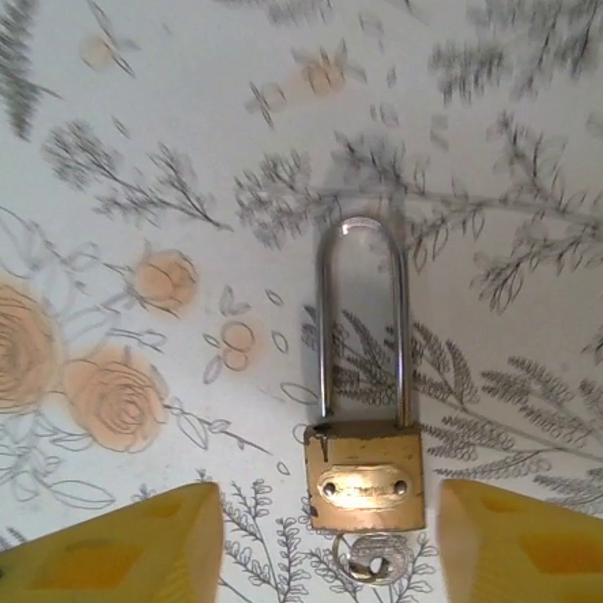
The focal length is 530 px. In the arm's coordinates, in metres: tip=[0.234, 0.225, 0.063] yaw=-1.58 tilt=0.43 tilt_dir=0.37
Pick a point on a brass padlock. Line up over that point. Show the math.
Brass padlock: at (365, 473)
Going straight down, the gripper lands at: (357, 442)
Offset right in the image ≈ 0.002 m
Offset up in the image ≈ -0.008 m
Image right, in the arm's axes = (cos(yaw), sin(yaw)) = (cos(-1.58), sin(-1.58)) = (-0.009, -1.000)
Image up, in the arm's axes = (-sin(yaw), cos(yaw)) = (1.000, -0.009)
Move = offset right × image right + offset up × image up = 0.002 × (-0.009, -1.000) + (-0.008) × (1.000, -0.009) = (-0.008, -0.002) m
Target = tip + move = (0.234, 0.225) + (-0.008, -0.002) = (0.226, 0.223) m
Distance to move = √((-0.008)² + (-0.002)²) = 0.008 m
Lined up before moving (within 0.02 m)? 0.008 < 0.02, so yes
